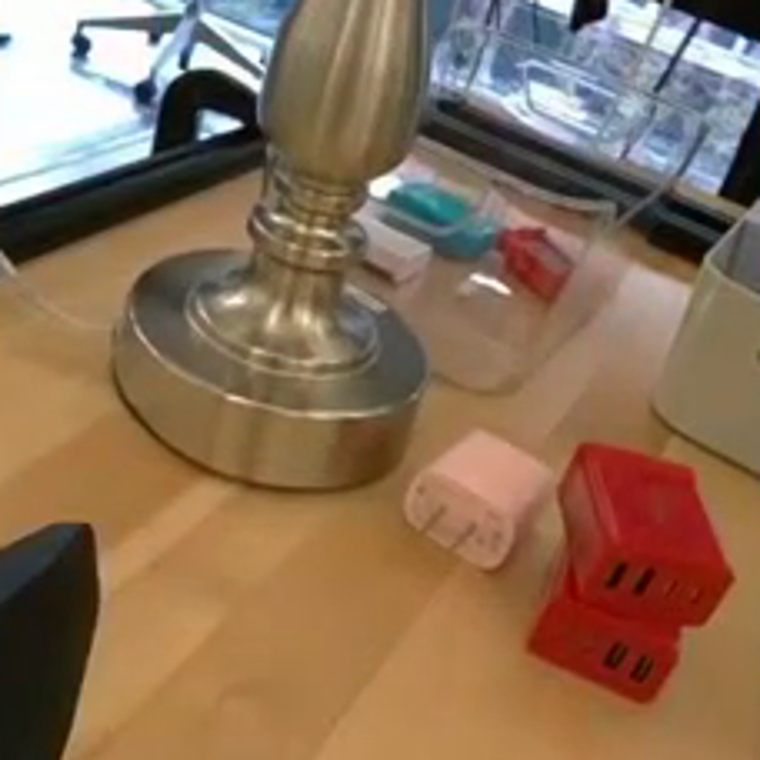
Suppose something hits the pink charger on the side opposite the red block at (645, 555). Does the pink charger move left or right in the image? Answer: right
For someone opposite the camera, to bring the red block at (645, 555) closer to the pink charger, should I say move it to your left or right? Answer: right
